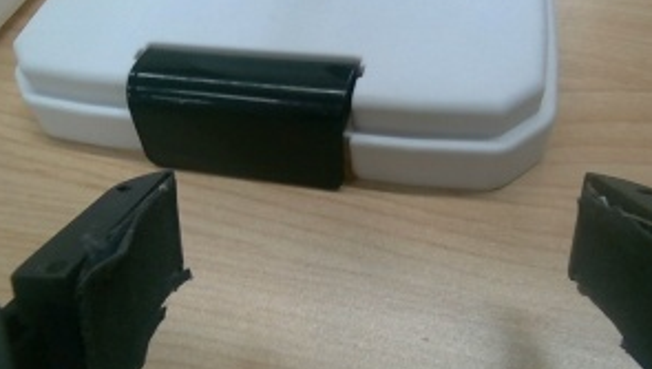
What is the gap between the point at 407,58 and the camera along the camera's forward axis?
137mm

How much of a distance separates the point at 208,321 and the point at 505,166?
92 millimetres

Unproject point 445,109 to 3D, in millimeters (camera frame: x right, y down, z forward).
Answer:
(32, -20, 127)

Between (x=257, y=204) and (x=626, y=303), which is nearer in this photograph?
(x=626, y=303)

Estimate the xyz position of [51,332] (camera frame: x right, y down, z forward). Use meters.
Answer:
(-0.036, 0.019, 0.064)

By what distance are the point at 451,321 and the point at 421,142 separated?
0.048 m

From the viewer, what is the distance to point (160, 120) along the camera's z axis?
146 millimetres

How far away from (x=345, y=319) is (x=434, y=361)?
0.080 feet

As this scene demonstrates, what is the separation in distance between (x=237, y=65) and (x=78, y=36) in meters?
0.060

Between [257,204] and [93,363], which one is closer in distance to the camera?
[93,363]

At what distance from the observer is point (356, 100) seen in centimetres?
13.2

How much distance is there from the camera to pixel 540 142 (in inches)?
5.40

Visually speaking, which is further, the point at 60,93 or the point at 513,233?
the point at 60,93

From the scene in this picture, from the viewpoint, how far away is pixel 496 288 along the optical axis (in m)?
0.127

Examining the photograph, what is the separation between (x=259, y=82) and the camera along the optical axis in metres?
0.138

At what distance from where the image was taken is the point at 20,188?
0.543ft

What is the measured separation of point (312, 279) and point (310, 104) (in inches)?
1.91

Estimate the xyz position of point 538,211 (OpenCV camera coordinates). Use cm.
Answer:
(6.1, 0.8, 13.8)

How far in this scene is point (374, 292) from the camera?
0.428 ft

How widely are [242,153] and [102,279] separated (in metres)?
0.084

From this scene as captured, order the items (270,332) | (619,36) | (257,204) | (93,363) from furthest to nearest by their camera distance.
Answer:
(619,36) → (257,204) → (270,332) → (93,363)

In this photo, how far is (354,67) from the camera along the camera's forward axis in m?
0.137

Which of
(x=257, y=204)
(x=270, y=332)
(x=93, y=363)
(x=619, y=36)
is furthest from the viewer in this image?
(x=619, y=36)
